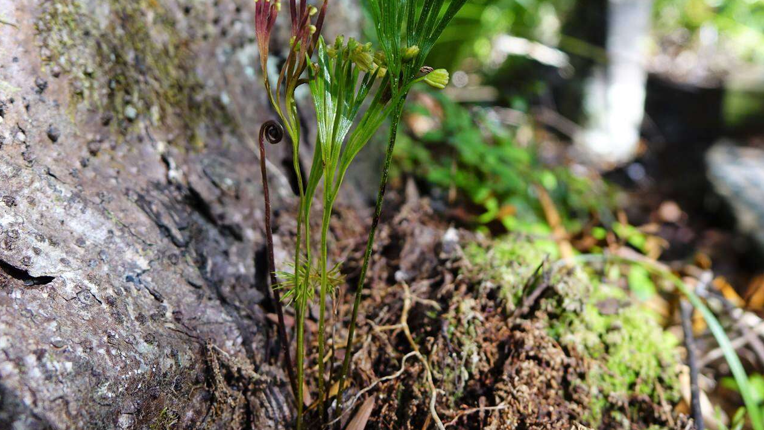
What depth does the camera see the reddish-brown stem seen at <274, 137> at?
17.3 cm

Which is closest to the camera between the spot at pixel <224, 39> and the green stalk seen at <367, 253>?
the green stalk seen at <367, 253>

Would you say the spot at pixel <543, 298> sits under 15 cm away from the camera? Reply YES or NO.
NO

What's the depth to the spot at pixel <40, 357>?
15.2 cm

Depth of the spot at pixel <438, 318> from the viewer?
21.9 cm

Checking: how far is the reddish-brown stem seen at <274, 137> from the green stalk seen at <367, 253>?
4.0 cm

